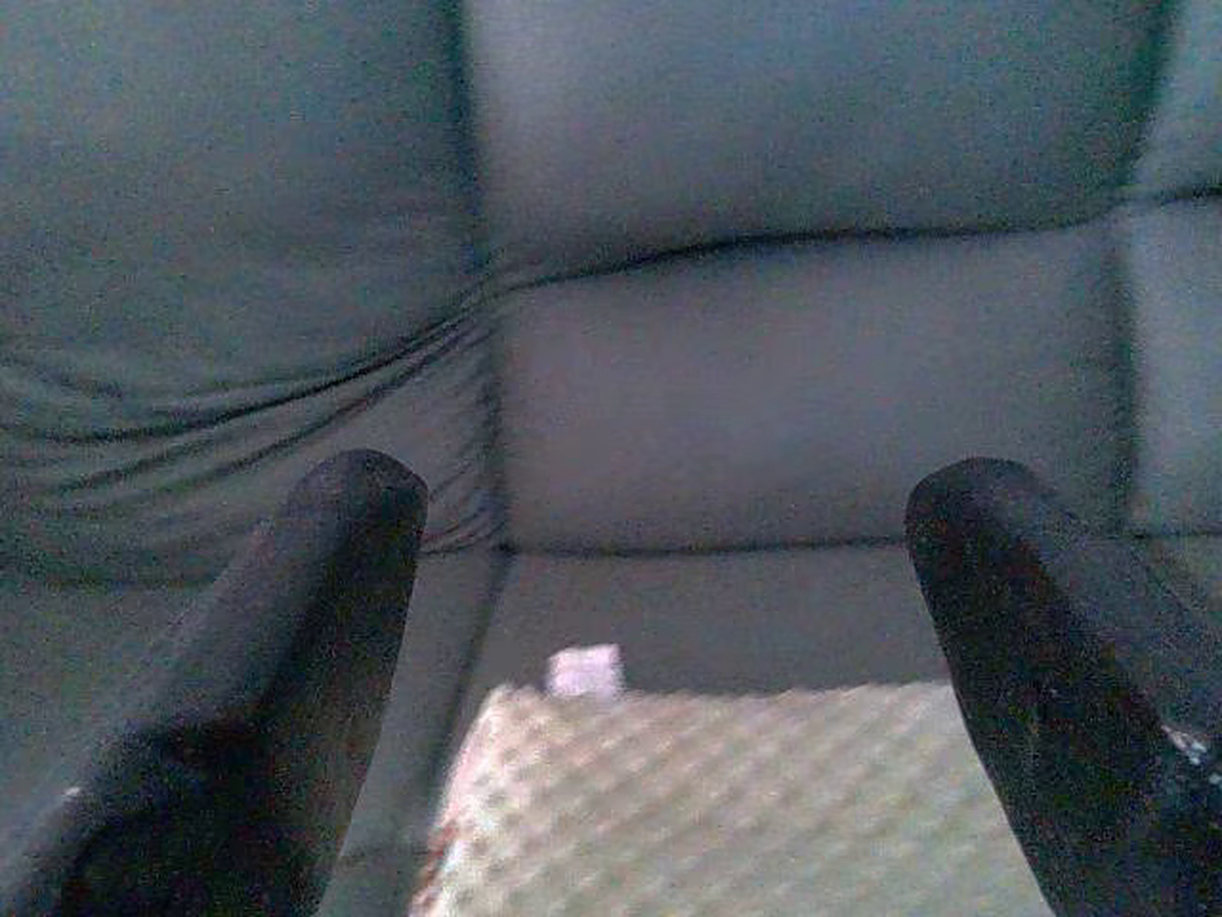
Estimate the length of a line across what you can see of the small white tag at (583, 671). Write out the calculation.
Actual size ≈ 5.8 cm
Endpoints: (547, 671), (623, 671)
Size in the image = 623 - 547 = 76 px
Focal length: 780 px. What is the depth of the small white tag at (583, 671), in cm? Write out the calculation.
Depth = focal length · actual size / size in the image = 780 · 5.8 / 76 = 59.5 cm
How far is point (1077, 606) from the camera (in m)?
0.067
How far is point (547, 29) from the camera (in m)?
0.583
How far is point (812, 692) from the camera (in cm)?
49.2
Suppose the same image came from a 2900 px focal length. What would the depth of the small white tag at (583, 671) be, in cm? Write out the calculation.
Depth = focal length · actual size / size in the image = 2900 · 5.8 / 76 = 221.3 cm
